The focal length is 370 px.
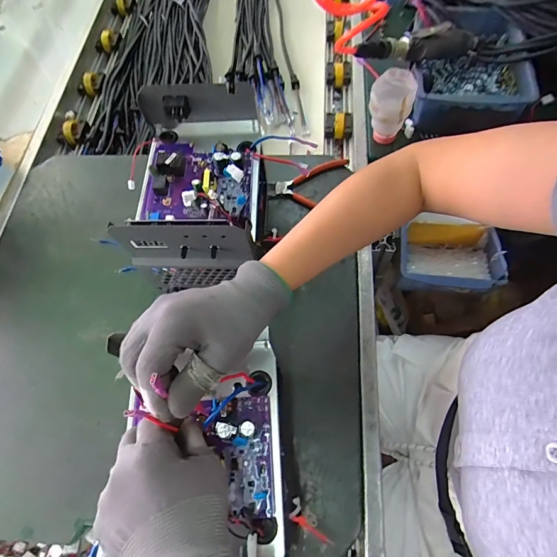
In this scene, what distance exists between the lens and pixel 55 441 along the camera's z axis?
19.54 inches

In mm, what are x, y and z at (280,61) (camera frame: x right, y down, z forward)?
(5, -493, 843)

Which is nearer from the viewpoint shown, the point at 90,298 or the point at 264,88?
the point at 90,298

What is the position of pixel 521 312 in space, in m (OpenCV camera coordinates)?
(0.175, 0.025, 0.267)

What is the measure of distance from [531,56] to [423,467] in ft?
2.146

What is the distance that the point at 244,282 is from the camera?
306mm

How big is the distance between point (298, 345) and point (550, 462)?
1.066 ft

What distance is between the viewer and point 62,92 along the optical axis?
790mm

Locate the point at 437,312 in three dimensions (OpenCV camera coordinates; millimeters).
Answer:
(508, 110, 1184)

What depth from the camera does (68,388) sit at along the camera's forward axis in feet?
1.720

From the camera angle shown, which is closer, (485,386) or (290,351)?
(485,386)

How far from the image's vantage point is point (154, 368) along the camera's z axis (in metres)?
0.260

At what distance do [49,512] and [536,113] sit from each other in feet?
3.293

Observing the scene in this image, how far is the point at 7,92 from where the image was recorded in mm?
822

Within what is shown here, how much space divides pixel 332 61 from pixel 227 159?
0.514 m

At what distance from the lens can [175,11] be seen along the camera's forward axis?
95.3cm

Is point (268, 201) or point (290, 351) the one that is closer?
point (290, 351)

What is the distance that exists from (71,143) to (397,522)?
2.940ft

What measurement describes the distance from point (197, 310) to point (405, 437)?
473 mm

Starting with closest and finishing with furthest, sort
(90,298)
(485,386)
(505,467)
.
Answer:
(505,467)
(485,386)
(90,298)

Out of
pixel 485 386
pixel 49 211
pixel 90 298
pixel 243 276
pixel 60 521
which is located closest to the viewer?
pixel 485 386

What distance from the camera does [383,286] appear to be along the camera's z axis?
91.9 cm

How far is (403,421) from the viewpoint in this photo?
0.587 metres
